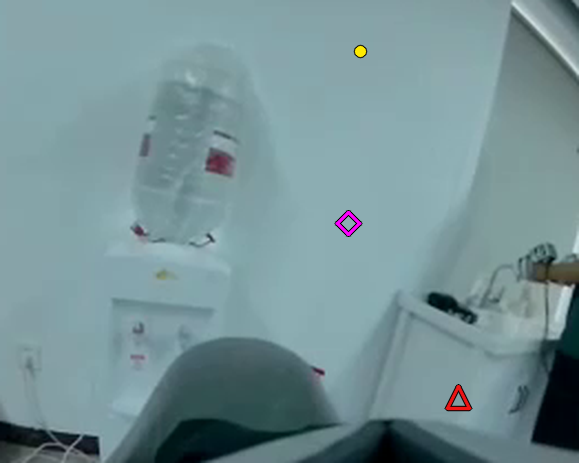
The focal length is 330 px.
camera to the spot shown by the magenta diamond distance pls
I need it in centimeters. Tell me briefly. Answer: That's 132 centimetres.
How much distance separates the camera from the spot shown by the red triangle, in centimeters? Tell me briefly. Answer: 104 centimetres, roughly.
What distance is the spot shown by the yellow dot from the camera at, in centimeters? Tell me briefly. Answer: Roughly 126 centimetres.
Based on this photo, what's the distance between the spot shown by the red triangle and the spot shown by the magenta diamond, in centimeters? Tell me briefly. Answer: Roughly 81 centimetres.
